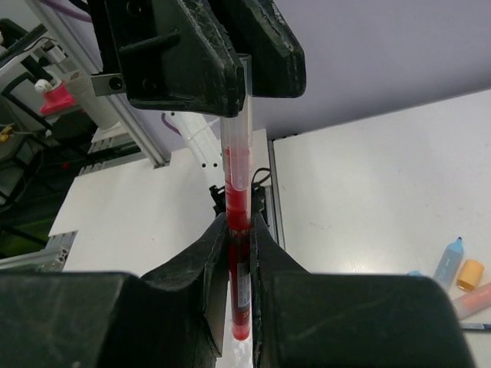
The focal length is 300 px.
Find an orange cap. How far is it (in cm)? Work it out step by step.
Position in the image: (471, 272)
Edge pixels: (463, 289), (477, 261)
Span in the image = sqrt((477 - 463)^2 + (289 - 261)^2) = 31 px
Actual span ≈ 4.5 cm
Depth = focal length * actual span / span in the image = 300 * 4.5 / 31 = 43.5 cm
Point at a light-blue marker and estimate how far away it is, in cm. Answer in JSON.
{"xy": [447, 268], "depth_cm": 44.6}
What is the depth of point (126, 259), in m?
0.647
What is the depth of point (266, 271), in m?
0.079
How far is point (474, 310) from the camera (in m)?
0.408
